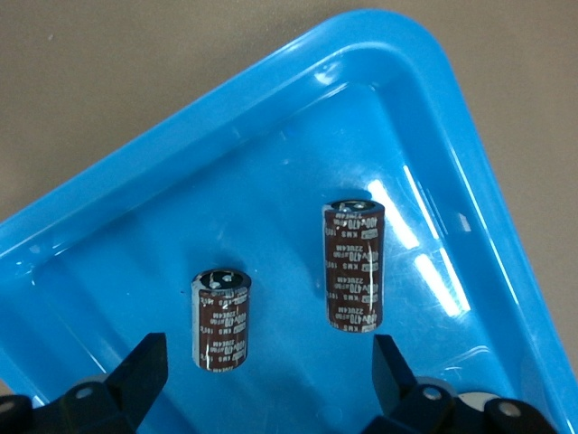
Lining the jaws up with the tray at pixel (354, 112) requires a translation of 4.1 cm to the right and 11.4 cm up.
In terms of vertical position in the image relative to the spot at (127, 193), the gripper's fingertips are further down.
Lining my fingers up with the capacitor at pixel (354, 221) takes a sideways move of 3.8 cm to the right.
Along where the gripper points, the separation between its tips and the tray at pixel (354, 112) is 1.4 cm.
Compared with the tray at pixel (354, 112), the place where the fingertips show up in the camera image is lower.
